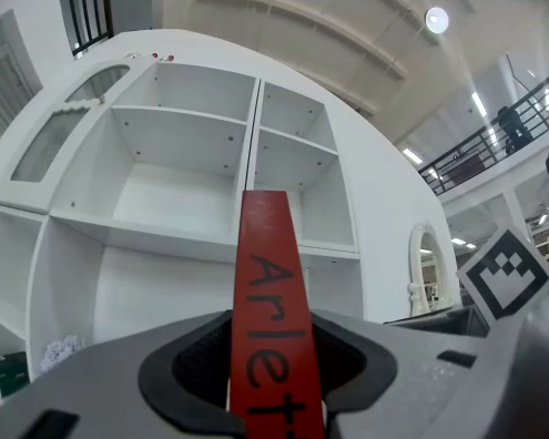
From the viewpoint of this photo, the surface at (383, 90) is 367cm away.
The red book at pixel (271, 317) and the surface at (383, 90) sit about 602cm from each other.
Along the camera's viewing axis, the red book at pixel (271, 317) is 9cm out.
